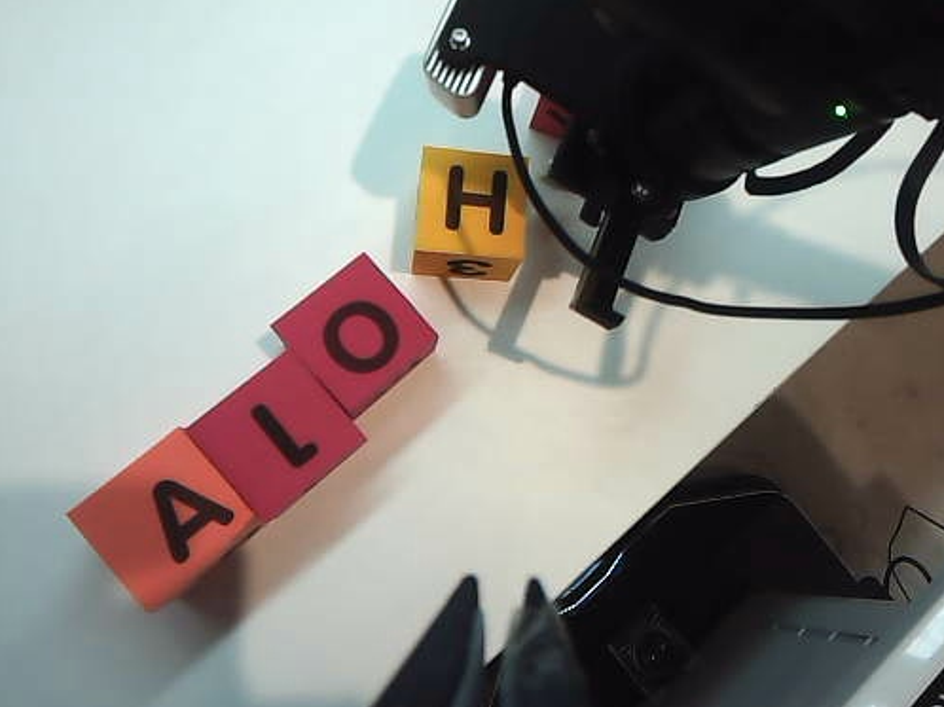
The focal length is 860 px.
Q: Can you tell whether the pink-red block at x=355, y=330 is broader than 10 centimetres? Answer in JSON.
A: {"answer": false}
